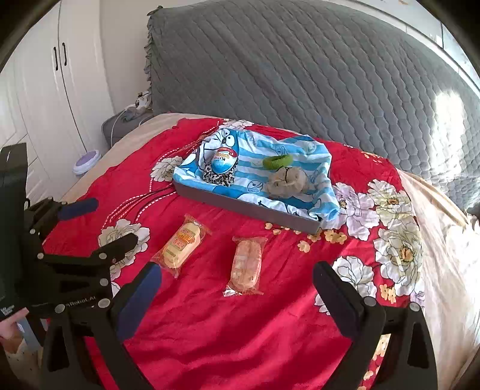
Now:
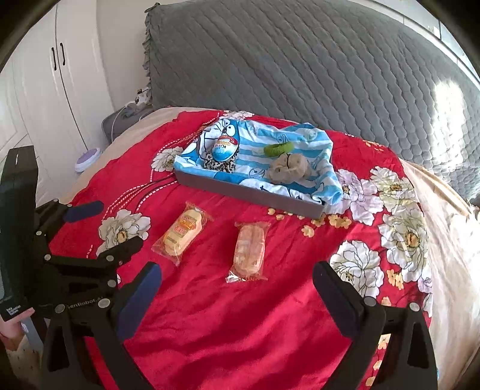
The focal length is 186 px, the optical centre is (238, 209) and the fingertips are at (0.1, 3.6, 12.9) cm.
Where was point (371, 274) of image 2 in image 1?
[364, 288]
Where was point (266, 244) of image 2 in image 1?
[263, 259]
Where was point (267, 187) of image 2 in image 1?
[265, 203]
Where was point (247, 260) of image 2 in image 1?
[243, 275]
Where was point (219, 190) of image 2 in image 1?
[218, 203]
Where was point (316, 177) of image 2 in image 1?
[314, 191]
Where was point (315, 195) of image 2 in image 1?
[312, 212]
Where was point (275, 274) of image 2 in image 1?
[271, 288]
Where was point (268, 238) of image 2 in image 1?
[265, 253]
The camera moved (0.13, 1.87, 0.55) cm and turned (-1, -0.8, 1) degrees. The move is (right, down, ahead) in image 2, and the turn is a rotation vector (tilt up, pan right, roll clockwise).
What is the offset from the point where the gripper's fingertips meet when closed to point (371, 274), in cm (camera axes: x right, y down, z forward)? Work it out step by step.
In image 1: (364, 288)
Lens distortion: too large to triangulate
Depth by eye ≈ 21.2 cm
Right of the camera ≈ 19.9 cm
Down from the camera ≈ 9.7 cm
From the fingertips = (right, down, depth) - fingertips = (19.9, 9.7, 21.2) - (0.1, 3.6, 12.9) = (19.8, 6.1, 8.3) cm
Between the fingers? no
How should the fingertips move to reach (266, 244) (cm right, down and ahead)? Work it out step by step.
In image 1: (263, 259)
Lens distortion: too large to triangulate
Depth by eye ≈ 27.2 cm
Right of the camera = (x - centre x) · depth / focal length = (266 - 238) · 27.2 / 186 = 4.1 cm
Down from the camera = (y - centre y) · depth / focal length = (244 - 209) · 27.2 / 186 = 5.1 cm
From the fingertips = (right, down, depth) - fingertips = (4.1, 5.1, 27.2) - (0.1, 3.6, 12.9) = (4.0, 1.5, 14.3) cm
Between the fingers? no
